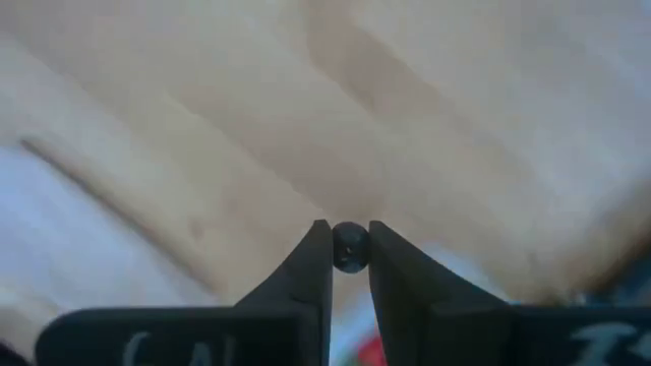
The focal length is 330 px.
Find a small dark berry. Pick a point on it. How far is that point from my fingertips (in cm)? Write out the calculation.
Where the fingertips would meet: at (357, 239), depth ≈ 10.9 cm
Small dark berry: at (349, 249), depth ≈ 9.6 cm
Ahead = object depth − fingertip depth = 9.6 − 10.9 = -1.3 cm
Right of the fingertips ≈ -0.4 cm
Down from the fingertips ≈ 0.1 cm
Straight-line distance = √(ahead² + right² + down²) = √((-1.3)² + (-0.4)² + 0.1²) = 1.4 cm
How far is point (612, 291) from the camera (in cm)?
28.1
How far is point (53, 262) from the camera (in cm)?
32.3
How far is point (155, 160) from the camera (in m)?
0.300
